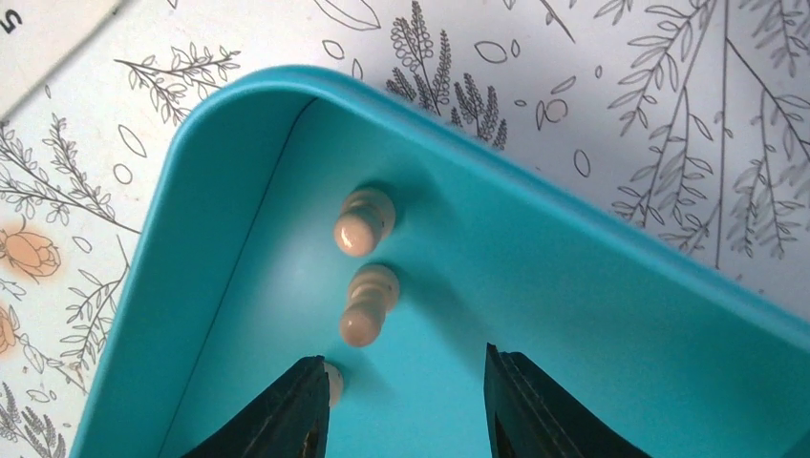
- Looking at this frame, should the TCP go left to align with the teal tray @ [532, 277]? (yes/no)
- no
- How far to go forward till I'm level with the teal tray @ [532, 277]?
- approximately 3.4 cm
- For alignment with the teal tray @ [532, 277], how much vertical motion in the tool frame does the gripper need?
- 0.7 cm up
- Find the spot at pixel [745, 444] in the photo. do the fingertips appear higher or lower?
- higher
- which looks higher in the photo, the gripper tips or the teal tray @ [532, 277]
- the teal tray @ [532, 277]
